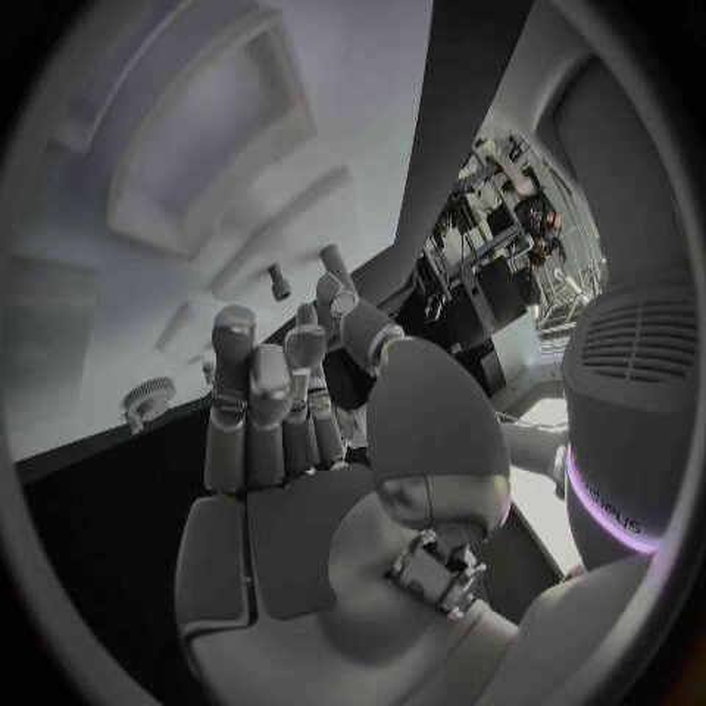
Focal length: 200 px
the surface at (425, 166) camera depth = 0.141 m
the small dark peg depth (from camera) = 0.130 m
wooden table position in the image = not in view
